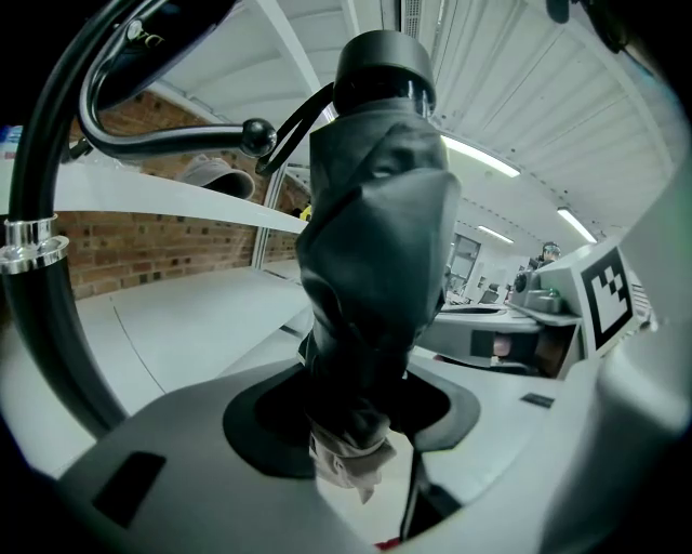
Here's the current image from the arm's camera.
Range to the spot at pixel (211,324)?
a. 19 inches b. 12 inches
a
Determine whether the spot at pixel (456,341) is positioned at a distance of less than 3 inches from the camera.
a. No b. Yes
a
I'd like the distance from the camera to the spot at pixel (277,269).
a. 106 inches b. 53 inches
b
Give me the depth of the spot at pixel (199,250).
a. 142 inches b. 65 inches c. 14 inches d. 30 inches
d
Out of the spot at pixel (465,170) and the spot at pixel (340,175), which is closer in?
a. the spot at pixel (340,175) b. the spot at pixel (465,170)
a
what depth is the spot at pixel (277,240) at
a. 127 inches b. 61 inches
b
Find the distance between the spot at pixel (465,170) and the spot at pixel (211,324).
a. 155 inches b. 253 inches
a
